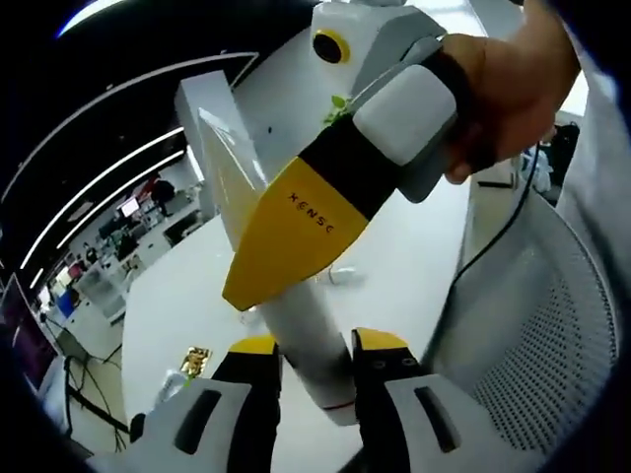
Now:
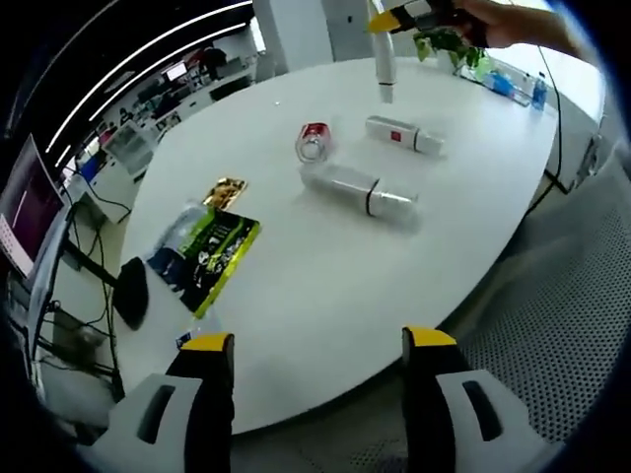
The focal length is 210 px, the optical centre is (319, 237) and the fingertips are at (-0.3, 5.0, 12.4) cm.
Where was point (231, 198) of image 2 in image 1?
[202, 365]
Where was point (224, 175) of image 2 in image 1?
[192, 345]
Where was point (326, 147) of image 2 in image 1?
[259, 309]
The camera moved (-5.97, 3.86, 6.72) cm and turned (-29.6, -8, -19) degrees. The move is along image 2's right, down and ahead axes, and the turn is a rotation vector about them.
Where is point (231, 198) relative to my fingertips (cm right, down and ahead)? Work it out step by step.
In image 1: (202, 365)
Lens distortion: too large to triangulate
Depth ≈ 25.2 cm
Right of the camera ≈ -11.5 cm
Down from the camera ≈ -5.0 cm
From the fingertips = (right, down, depth) − fingertips = (-11.5, -5.0, 25.2) − (-0.3, 5.0, 12.4) = (-11.2, -10.0, 12.8) cm
Between the fingers? no
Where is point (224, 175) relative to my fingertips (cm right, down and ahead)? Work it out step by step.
In image 1: (192, 345)
Lens distortion: too large to triangulate
Depth ≈ 29.4 cm
Right of the camera ≈ -14.9 cm
Down from the camera ≈ -9.6 cm
From the fingertips = (right, down, depth) − fingertips = (-14.9, -9.6, 29.4) − (-0.3, 5.0, 12.4) = (-14.6, -14.6, 17.0) cm
Between the fingers? no
